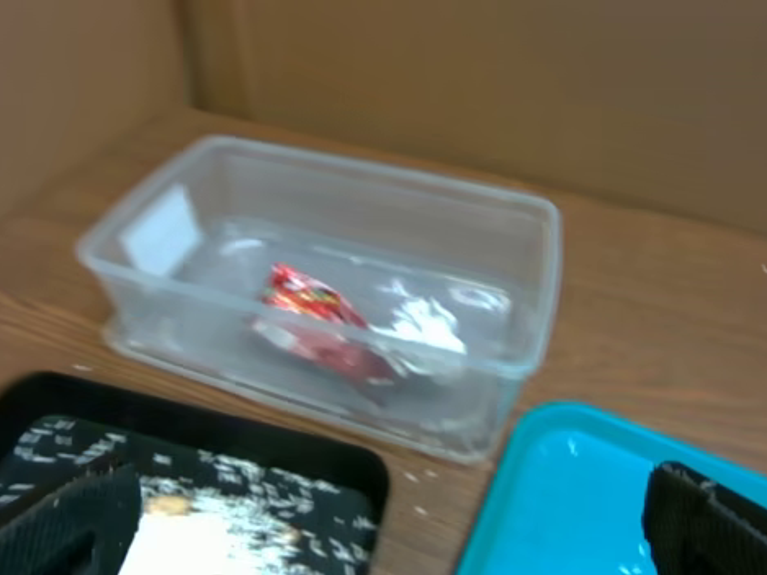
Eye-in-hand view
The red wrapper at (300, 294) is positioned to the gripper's left.
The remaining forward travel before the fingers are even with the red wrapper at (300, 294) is 31.7 centimetres.
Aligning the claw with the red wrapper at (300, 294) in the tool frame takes 7.7 centimetres to the left and 11.7 centimetres down.
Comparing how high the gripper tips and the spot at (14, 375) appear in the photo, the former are lower.
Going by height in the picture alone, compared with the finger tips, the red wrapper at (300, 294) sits higher.
